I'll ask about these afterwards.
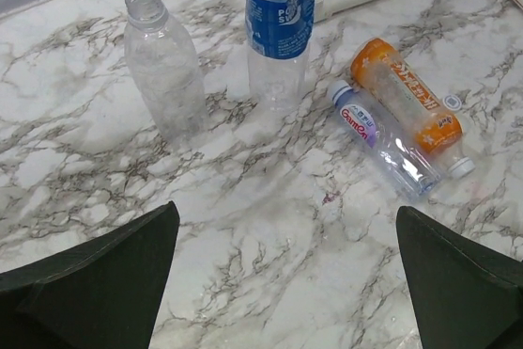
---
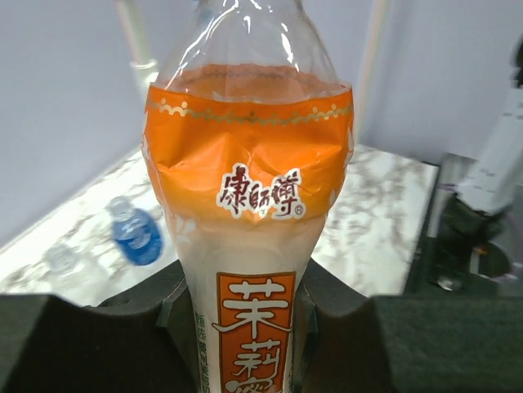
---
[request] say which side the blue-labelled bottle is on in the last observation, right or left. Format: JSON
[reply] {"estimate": "left"}
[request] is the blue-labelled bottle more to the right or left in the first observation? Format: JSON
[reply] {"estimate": "right"}
